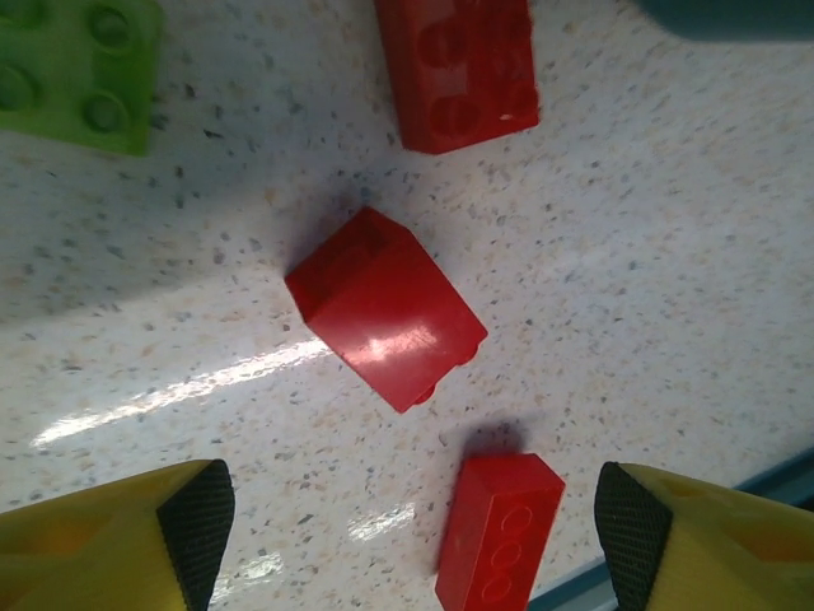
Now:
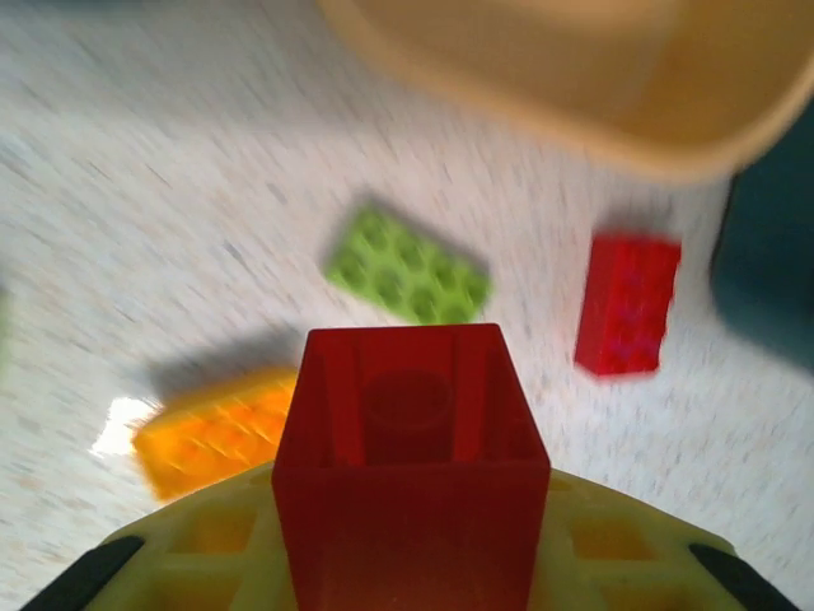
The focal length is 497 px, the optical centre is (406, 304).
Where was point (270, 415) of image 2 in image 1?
out of view
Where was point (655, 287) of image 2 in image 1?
out of view
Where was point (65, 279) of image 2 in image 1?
out of view
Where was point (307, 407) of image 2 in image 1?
on the gripper
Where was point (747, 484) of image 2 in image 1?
[740, 277]
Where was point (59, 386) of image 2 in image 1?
out of view
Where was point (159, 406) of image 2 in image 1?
out of view
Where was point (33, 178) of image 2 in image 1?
out of view
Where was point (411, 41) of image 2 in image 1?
out of view
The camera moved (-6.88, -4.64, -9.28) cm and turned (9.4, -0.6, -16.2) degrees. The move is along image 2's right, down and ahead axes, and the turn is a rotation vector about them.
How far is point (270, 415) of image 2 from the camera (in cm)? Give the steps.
Match in image 1: out of view, so can't triangulate
Depth ≈ 18.1 cm
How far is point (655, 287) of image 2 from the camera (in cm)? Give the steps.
Match in image 1: out of view, so can't triangulate
Depth ≈ 20.9 cm
